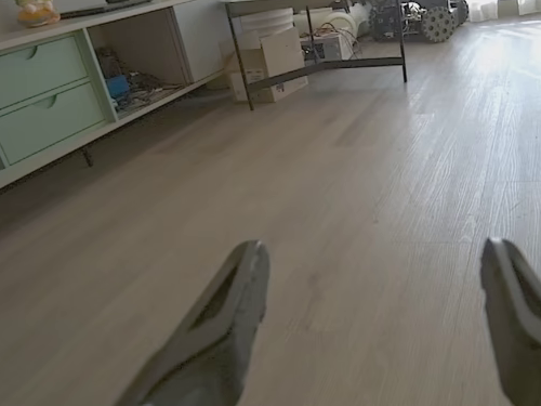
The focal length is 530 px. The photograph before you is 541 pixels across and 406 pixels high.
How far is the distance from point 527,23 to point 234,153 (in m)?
2.08

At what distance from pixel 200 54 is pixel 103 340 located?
1.48 m

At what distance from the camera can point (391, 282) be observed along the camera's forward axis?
0.99 meters

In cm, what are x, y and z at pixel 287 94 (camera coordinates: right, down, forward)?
(8.0, -49.3, 247.3)

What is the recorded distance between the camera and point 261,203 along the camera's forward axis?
4.764 ft

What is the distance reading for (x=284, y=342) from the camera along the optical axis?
0.91m

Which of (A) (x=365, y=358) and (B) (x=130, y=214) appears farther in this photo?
(B) (x=130, y=214)

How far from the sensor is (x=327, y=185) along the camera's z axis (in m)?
1.46

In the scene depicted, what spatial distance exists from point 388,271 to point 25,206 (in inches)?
51.46

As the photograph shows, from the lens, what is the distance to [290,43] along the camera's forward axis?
2.45 meters

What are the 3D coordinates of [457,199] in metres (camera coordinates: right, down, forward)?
(0.434, -0.004, 1.210)

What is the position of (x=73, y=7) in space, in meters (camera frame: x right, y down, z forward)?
(-0.752, -0.760, 2.207)

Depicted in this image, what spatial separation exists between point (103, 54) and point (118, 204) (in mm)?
870

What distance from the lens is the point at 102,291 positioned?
123.2cm

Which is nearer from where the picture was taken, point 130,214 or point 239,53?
point 130,214

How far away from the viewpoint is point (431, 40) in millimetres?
2996

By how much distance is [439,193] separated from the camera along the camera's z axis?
125.1 centimetres

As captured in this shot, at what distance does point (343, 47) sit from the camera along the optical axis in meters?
2.85

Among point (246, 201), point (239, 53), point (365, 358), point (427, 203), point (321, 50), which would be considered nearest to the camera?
point (365, 358)

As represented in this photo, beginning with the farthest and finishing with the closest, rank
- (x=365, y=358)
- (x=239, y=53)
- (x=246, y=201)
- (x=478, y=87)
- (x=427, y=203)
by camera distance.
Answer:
(x=239, y=53) → (x=478, y=87) → (x=246, y=201) → (x=427, y=203) → (x=365, y=358)

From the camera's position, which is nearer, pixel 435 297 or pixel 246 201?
pixel 435 297

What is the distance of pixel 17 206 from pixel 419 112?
1356mm

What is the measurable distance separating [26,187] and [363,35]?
7.281 ft
